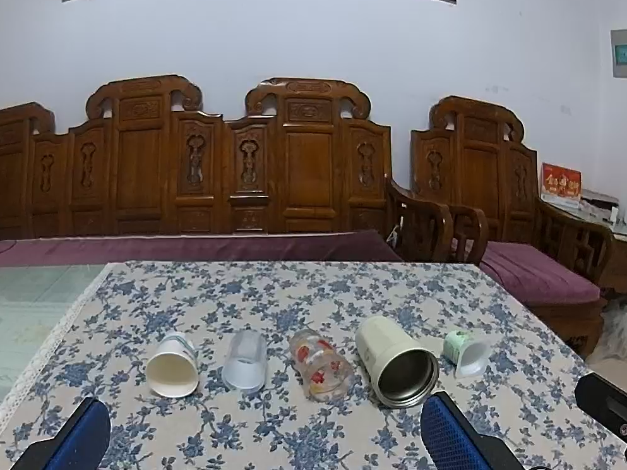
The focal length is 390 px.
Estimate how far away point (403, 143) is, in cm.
155.9
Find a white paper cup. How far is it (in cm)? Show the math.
Pixel: (170, 371)
Endpoints: (146, 364), (197, 364)
Span in the image = 197 - 146 = 51 px
Real span ~ 6.8 cm
Distance from the camera = focal length * real span / span in the image = 390 * 6.8 / 51 = 52.0 cm
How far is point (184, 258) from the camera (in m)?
1.310
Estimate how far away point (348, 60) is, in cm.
143.1
